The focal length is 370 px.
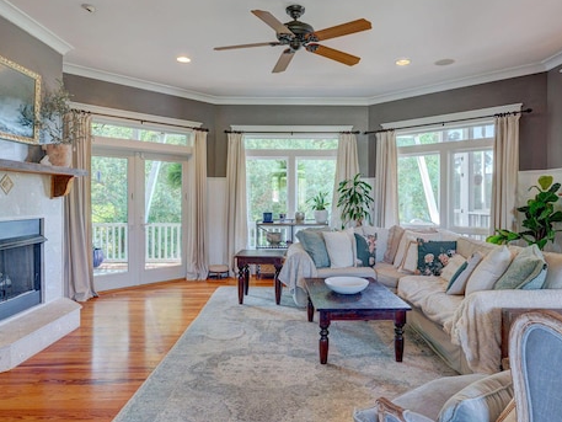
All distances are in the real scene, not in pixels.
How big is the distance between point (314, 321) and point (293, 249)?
1.05 m

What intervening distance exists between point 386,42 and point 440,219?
2857mm

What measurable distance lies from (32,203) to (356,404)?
363 centimetres

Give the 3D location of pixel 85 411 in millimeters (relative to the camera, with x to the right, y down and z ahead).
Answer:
(-1225, 1265, 2415)

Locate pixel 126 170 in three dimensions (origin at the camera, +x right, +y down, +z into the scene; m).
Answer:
(-2.25, -0.60, 5.56)

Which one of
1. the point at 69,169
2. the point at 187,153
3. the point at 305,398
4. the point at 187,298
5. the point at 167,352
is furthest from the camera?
the point at 187,153

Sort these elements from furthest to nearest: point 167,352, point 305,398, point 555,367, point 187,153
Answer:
point 187,153
point 167,352
point 305,398
point 555,367

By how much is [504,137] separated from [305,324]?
140 inches

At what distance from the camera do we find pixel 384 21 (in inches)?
137

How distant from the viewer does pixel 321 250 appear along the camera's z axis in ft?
15.2

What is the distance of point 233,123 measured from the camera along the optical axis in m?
6.32

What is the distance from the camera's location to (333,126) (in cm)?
619

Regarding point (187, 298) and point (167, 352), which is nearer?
point (167, 352)

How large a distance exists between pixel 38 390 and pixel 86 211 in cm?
278

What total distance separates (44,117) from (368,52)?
360cm

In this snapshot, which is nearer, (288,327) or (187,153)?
(288,327)

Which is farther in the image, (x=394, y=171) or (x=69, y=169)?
(x=394, y=171)

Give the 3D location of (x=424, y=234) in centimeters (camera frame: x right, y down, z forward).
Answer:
(181, 29, 451)

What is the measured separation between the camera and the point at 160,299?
4.96m

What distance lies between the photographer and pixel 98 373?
2935 mm

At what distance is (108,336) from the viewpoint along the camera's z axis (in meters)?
3.70

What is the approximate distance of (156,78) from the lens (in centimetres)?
537

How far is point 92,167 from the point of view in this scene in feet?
17.3
